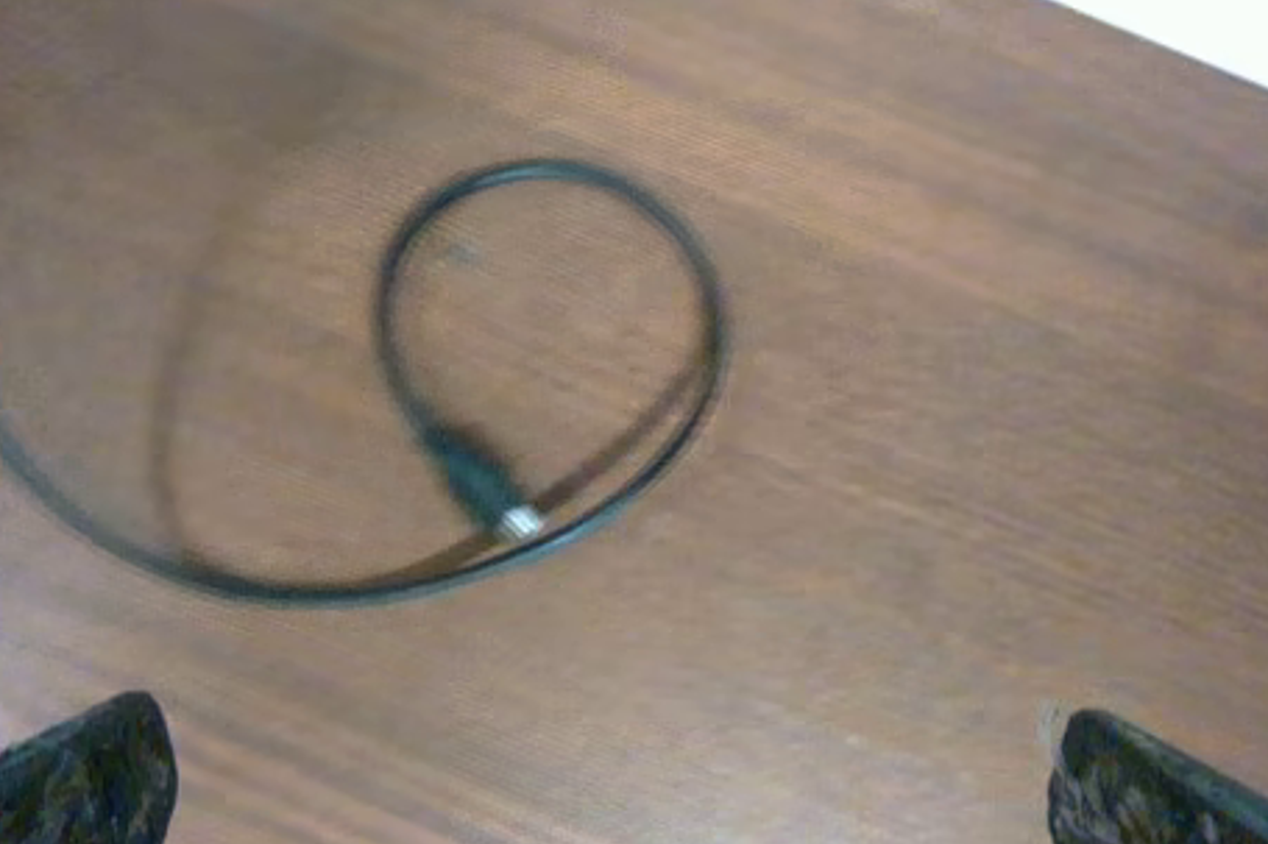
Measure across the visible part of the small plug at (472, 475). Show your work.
Physical size: about 5.1 cm
Edges: (435, 430), (526, 539)
Size in the image = sqrt((526 - 435)^2 + (539 - 430)^2) = 142 px
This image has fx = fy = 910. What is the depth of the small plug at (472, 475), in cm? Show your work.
Distance from the camera = focal length * physical size / size in the image = 910 * 5.1 / 142 = 32.7 cm
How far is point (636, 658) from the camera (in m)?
0.319
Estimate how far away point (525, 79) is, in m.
0.361
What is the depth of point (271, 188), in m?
0.340
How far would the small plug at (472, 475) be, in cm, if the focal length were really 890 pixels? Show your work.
Distance from the camera = focal length * physical size / size in the image = 890 * 5.1 / 142 = 32.0 cm
